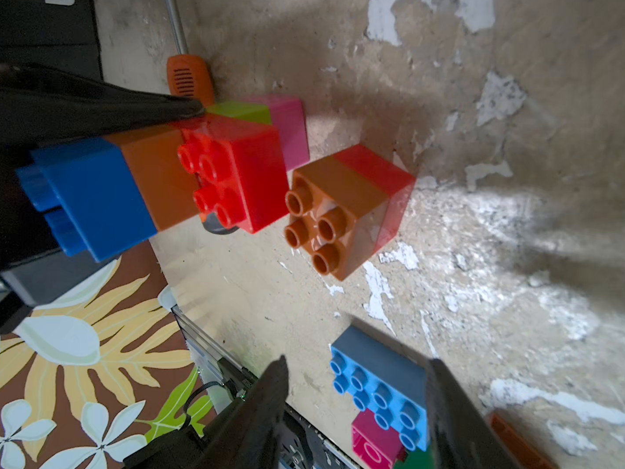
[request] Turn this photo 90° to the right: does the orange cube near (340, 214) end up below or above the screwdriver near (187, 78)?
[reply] below
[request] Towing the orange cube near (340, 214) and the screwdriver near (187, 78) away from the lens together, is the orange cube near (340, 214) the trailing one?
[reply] yes
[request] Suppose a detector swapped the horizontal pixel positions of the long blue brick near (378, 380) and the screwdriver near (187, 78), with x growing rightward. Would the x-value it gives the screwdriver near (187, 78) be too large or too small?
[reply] too large
